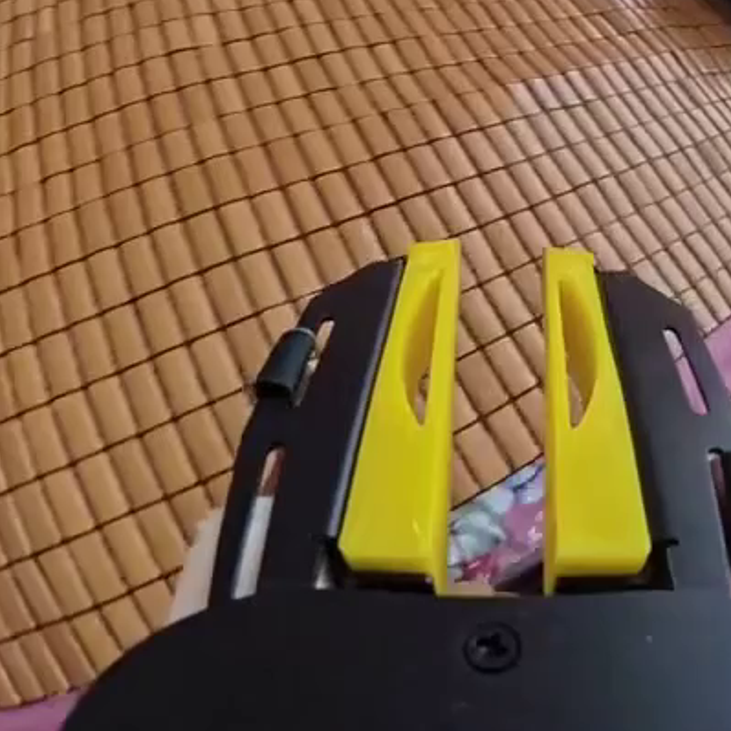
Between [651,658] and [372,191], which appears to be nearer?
[651,658]

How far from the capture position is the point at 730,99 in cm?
41.7

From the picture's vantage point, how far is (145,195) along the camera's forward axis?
0.327 meters

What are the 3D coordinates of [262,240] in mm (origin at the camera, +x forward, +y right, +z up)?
(326, -67, 76)

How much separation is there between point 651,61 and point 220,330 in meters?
0.491

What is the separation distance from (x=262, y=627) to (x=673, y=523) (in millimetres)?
55

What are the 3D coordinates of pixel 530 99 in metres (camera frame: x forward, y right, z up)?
(0.382, 0.133, 0.223)

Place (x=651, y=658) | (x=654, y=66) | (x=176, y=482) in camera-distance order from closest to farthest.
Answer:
(x=651, y=658)
(x=176, y=482)
(x=654, y=66)

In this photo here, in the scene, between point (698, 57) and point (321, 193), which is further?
point (698, 57)

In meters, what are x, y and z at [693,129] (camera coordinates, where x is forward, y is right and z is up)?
(0.398, 0.318, 0.226)

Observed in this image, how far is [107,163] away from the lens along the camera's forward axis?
0.330 m

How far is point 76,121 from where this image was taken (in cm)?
33.9

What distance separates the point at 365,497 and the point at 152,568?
0.832 ft

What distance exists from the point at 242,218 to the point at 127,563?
8.52 inches

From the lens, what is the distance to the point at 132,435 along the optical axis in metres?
0.294

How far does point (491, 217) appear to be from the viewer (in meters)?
0.348

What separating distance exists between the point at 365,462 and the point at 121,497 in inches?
10.09

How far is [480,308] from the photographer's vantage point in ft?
1.083

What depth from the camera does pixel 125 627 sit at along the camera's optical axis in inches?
10.61

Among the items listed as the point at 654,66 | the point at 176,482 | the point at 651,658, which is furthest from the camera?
the point at 654,66

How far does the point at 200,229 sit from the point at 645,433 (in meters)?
0.307

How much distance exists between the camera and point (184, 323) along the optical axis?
309 millimetres

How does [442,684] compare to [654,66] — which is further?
[654,66]
